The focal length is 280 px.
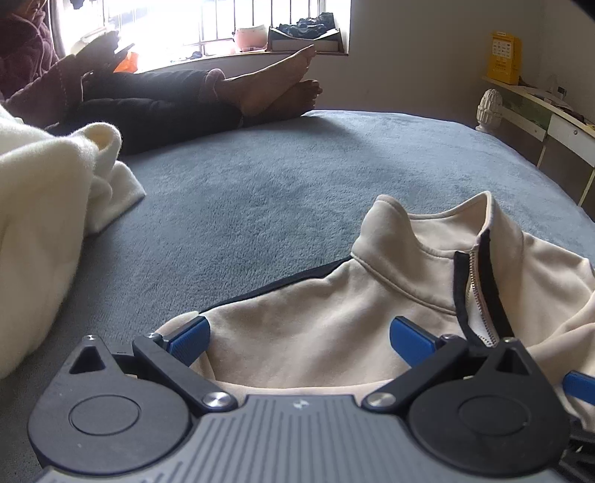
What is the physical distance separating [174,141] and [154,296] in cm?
38.6

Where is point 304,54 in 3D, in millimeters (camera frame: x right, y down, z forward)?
(10, -456, 514)

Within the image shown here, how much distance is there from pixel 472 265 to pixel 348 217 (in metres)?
0.129

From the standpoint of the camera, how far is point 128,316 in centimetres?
18.0

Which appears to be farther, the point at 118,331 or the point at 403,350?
the point at 118,331

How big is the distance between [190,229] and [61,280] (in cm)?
14.0

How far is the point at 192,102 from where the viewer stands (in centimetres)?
48.0

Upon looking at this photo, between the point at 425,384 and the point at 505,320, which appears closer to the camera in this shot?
the point at 425,384

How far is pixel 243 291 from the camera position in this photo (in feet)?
0.661

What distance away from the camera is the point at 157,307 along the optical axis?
0.188 m

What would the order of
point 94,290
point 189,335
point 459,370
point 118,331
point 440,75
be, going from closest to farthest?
point 459,370, point 189,335, point 118,331, point 94,290, point 440,75

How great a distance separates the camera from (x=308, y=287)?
190 mm

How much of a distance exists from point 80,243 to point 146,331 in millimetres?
128

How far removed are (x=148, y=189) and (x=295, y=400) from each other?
354 mm

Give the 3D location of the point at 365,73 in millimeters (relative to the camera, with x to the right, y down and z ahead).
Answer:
(303, -838, 1061)

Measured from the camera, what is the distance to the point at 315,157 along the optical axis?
37.2cm

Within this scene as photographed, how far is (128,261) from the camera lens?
0.223 metres

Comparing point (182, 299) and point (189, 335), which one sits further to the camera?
point (182, 299)

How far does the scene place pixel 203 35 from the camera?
1377mm

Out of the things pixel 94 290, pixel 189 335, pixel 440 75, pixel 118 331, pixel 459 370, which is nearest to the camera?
pixel 459 370

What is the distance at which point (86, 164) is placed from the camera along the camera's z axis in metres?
0.199

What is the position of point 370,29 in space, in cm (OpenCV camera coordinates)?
(32.0, -101.7, 91.7)

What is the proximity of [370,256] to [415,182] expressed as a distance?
191mm
